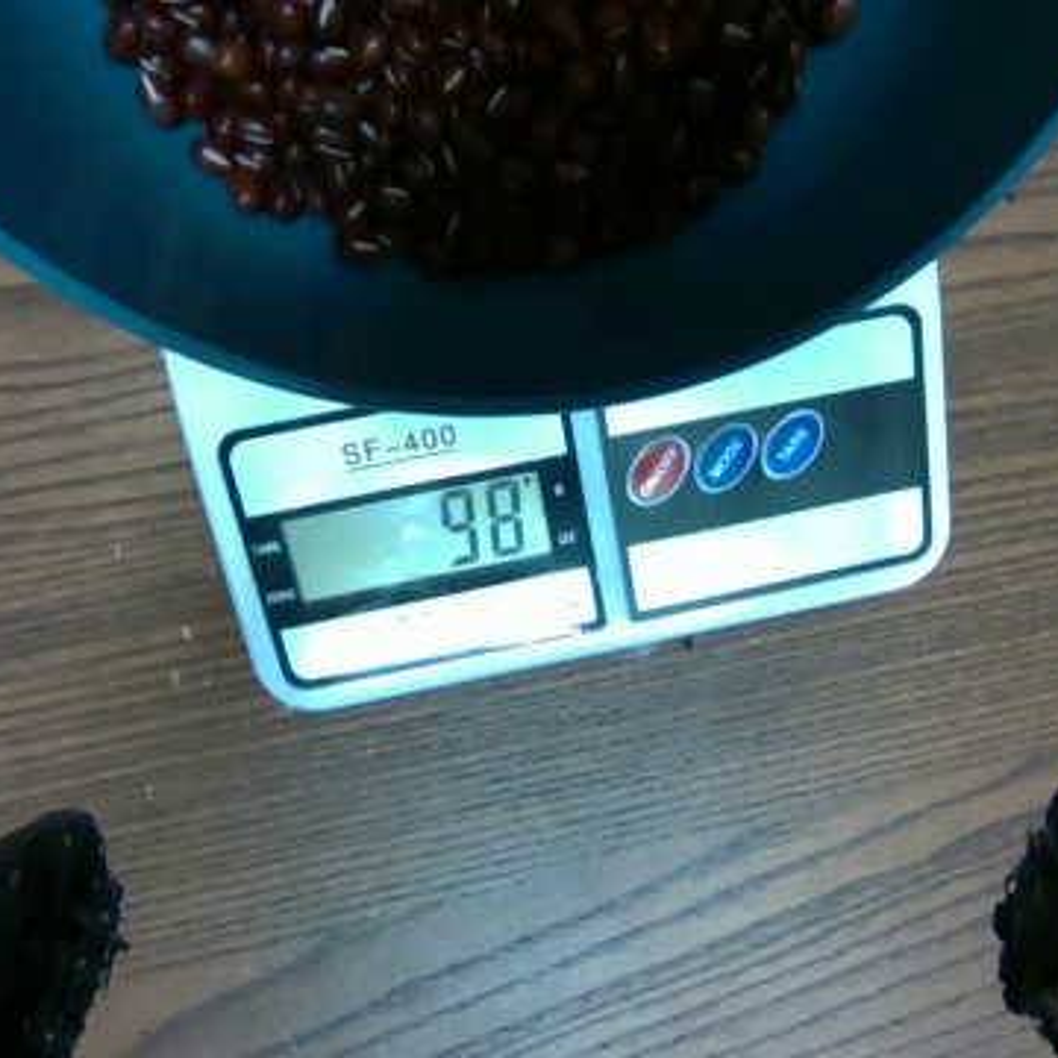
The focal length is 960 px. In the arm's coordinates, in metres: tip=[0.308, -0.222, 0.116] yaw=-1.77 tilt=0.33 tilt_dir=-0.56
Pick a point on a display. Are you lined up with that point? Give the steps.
Display: pixel (421, 536)
Spot straight below the gripper: (517, 614)
Error right in the image ≈ -0.020 m
Error up in the image ≈ 0.017 m
Image right, in the arm's axes = (cos(yaw), sin(yaw)) = (cos(-1.77), sin(-1.77)) = (-0.198, -0.980)
Image up, in the arm's axes = (-sin(yaw), cos(yaw)) = (0.980, -0.198)
Move = error right × image right + error up × image up = -0.020 × (-0.198, -0.980) + 0.017 × (0.980, -0.198) = (0.021, 0.016) m
Target = tip + move = (0.308, -0.222) + (0.021, 0.016) = (0.329, -0.206) m
Distance to move = √(0.021² + 0.016²) = 0.026 m
Lined up (within 0.02 m)? 0.026 ≥ 0.02, so no
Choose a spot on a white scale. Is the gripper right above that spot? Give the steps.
White scale: pixel (771, 545)
Spot straight below the gripper: (517, 614)
Error right in the image ≈ 0.054 m
Error up in the image ≈ 0.015 m
Image right, in the arm's axes = (cos(yaw), sin(yaw)) = (cos(-1.77), sin(-1.77)) = (-0.198, -0.980)
Image up, in the arm's axes = (-sin(yaw), cos(yaw)) = (0.980, -0.198)
Move = error right × image right + error up × image up = 0.054 × (-0.198, -0.980) + 0.015 × (0.980, -0.198) = (0.004, -0.056) m
Target = tip + move = (0.308, -0.222) + (0.004, -0.056) = (0.312, -0.278) m
Distance to move = √(0.004² + (-0.056)²) = 0.056 m
Lined up (within 0.02 m)? 0.056 ≥ 0.02, so no
